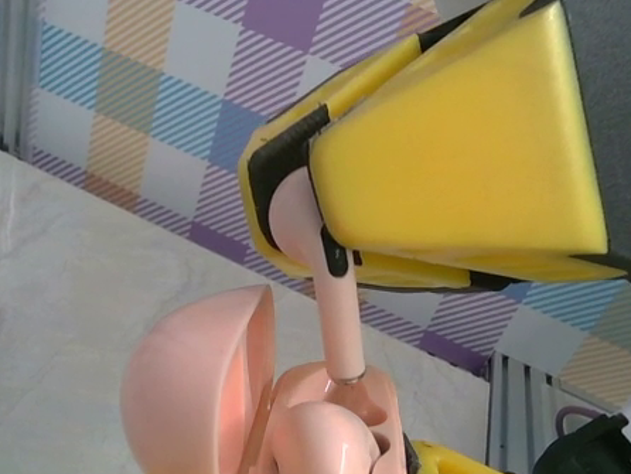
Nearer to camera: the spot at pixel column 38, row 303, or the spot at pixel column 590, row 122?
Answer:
the spot at pixel column 590, row 122
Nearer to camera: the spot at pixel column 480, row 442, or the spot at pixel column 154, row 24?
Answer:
the spot at pixel column 480, row 442
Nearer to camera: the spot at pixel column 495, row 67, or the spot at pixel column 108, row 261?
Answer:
the spot at pixel column 495, row 67
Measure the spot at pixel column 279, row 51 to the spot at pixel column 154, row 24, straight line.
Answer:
16.6 centimetres
